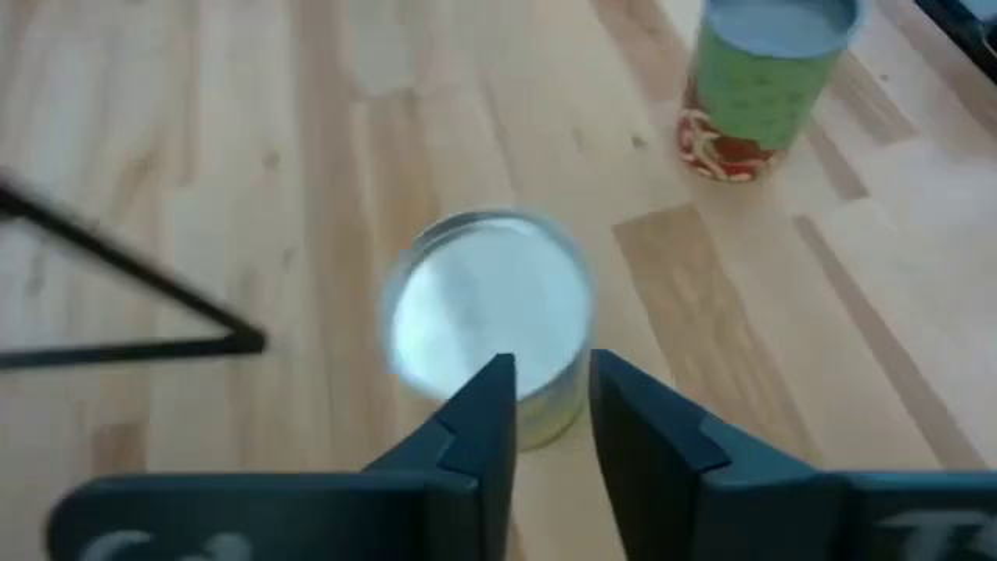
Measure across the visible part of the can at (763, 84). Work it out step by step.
True size ≈ 5.7 cm
Edges: (690, 66), (817, 97)
Apparent size = √((817 − 690)² + (97 − 66)²) = 131 px
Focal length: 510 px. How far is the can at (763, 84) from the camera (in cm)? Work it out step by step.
Depth = focal length × true size / apparent size = 510 × 5.7 / 131 = 22.2 cm
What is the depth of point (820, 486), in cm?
3.8
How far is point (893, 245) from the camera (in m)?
0.249
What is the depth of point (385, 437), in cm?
24.3
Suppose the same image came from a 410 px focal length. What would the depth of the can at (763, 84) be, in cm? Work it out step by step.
Depth = focal length × true size / apparent size = 410 × 5.7 / 131 = 17.8 cm
